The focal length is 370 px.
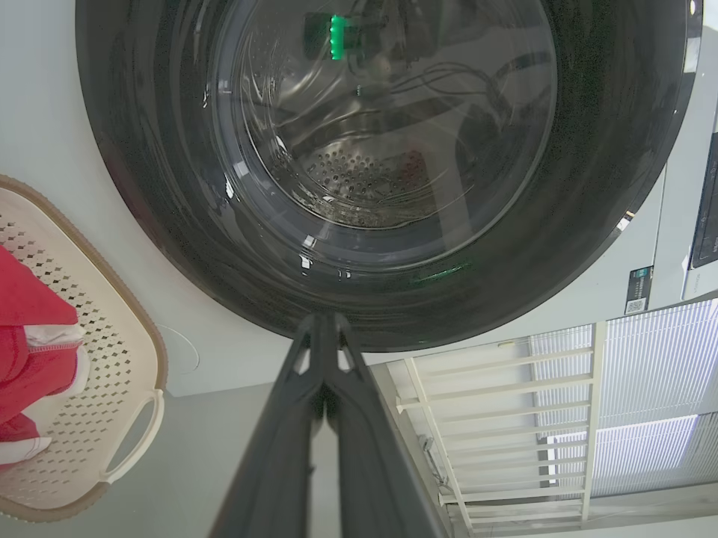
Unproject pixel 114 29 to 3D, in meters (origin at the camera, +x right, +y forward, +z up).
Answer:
(-0.197, 0.281, 0.195)

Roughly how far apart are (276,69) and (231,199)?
136 millimetres

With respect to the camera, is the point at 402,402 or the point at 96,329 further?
the point at 402,402

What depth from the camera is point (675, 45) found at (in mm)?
261

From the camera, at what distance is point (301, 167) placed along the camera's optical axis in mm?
405

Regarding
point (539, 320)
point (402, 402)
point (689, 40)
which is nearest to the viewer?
point (689, 40)

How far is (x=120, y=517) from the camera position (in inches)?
18.96

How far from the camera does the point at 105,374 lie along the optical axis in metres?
0.441

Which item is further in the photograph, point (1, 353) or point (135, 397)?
point (135, 397)

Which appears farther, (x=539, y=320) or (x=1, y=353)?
(x=539, y=320)

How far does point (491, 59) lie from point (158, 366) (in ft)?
1.630

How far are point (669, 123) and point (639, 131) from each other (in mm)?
19

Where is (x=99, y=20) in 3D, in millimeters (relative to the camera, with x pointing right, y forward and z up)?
(-205, 273, 198)

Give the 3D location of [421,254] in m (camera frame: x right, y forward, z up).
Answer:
(0.073, 0.430, 0.017)

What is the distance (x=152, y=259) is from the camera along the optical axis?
1.452ft

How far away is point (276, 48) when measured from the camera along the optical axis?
32.6cm

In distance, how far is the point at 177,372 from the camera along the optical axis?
531 mm

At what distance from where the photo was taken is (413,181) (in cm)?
40.2

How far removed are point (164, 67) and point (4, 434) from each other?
40.1cm

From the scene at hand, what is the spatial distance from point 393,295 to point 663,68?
0.306 metres

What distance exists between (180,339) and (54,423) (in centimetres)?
17.4

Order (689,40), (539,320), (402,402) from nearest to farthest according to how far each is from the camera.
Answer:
(689,40)
(539,320)
(402,402)

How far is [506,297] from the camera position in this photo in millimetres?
396
